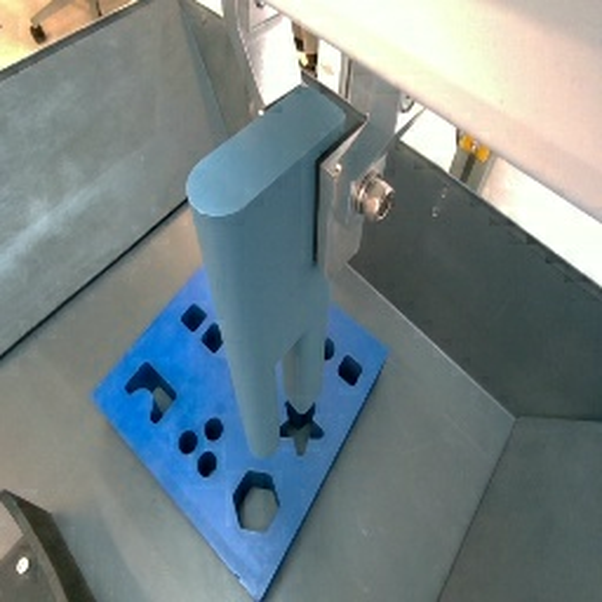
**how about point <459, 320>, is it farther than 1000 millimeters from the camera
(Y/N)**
N

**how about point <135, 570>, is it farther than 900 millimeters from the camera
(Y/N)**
N

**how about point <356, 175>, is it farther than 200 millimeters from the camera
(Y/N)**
N

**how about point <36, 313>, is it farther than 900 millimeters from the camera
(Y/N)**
N

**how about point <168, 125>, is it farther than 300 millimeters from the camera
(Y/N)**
Y

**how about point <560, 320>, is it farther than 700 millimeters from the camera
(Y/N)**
N

